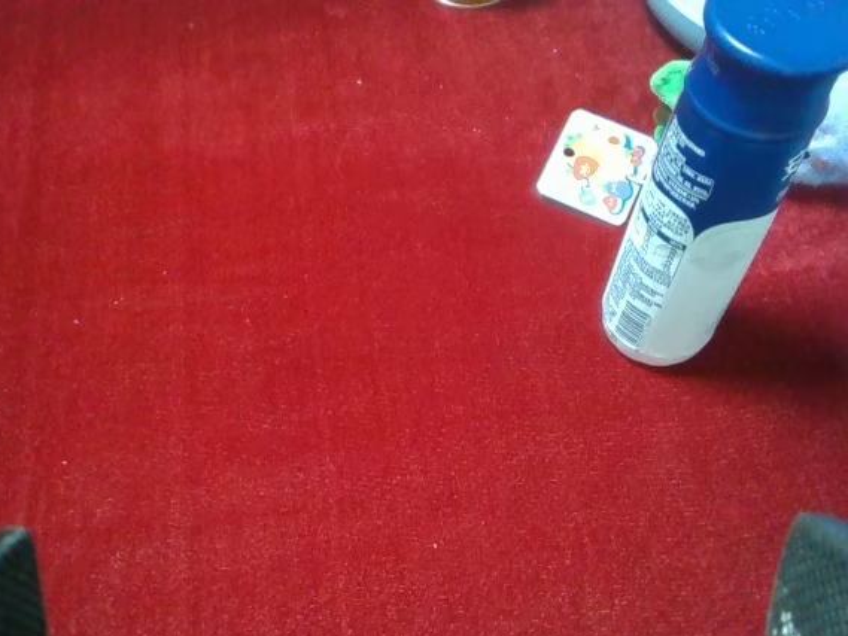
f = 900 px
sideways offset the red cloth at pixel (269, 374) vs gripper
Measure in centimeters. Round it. Left: 5 cm.
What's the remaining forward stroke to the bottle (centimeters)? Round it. 22 cm.
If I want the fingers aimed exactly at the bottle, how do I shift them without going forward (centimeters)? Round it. Right: 11 cm, up: 0 cm.
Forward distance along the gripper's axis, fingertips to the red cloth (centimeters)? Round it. 28 cm.
